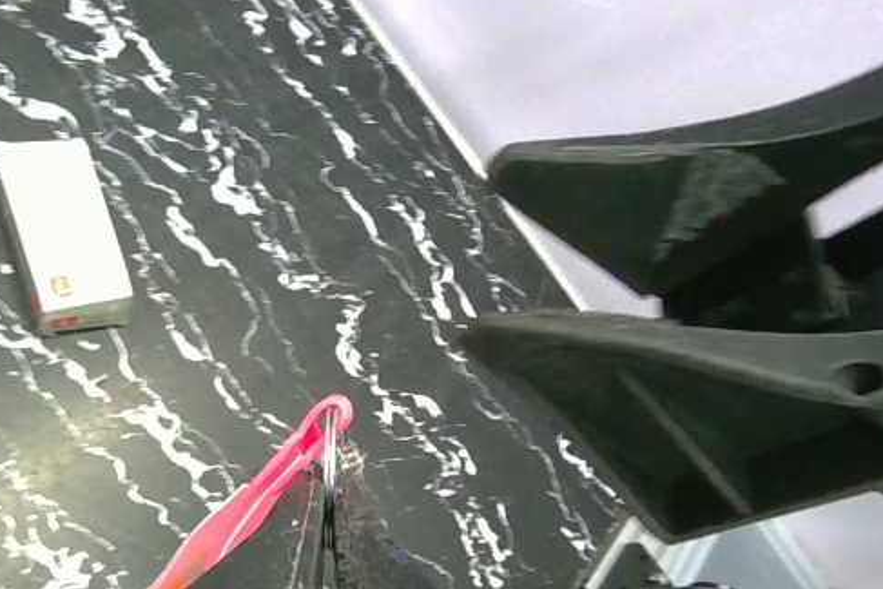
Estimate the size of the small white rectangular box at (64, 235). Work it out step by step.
Real size ≈ 11.7 cm
Edges: (41, 142), (87, 326)
Apparent size = √((87 - 41)² + (326 - 142)²) = 190 px
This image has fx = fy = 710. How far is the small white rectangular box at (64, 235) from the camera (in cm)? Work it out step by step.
Distance from the camera = focal length × real size / apparent size = 710 × 11.7 / 190 = 43.7 cm
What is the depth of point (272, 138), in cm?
56.4
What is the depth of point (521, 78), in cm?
63.4
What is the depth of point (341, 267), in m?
0.56
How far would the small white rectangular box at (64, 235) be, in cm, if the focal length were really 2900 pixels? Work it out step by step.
Distance from the camera = focal length × real size / apparent size = 2900 × 11.7 / 190 = 178.6 cm
